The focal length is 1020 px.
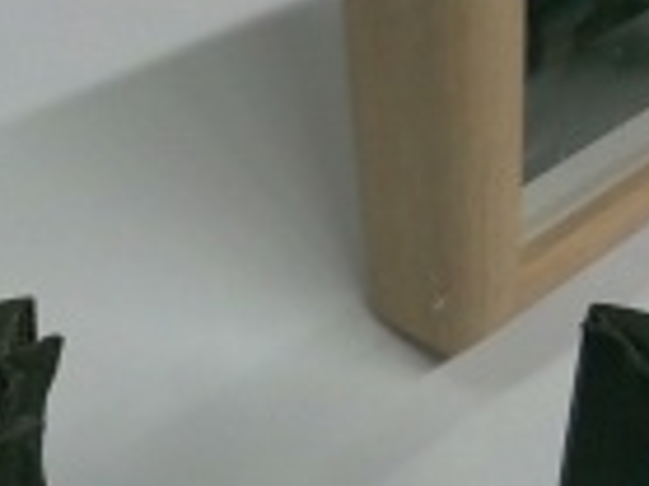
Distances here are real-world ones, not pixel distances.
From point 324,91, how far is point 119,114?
5.4 cm

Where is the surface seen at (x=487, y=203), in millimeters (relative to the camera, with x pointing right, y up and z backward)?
(31, 7, -200)

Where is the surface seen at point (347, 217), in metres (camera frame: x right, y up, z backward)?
(0.005, 0.006, -0.245)

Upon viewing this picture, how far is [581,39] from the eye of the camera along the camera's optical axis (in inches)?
8.67

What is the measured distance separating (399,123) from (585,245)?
0.060 meters

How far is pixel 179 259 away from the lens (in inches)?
8.98

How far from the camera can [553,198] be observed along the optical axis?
8.84 inches

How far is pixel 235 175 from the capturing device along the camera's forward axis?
24.8 cm

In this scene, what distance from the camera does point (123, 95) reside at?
260mm

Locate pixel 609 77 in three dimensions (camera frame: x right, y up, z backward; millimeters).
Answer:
(60, 35, -231)

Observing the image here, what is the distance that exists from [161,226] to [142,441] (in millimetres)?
57

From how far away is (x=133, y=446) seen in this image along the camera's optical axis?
0.195 m

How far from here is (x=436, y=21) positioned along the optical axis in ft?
0.593

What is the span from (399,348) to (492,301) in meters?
0.023

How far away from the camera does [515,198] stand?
0.683 feet

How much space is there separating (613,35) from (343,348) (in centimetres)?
8.7

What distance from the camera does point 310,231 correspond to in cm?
24.0
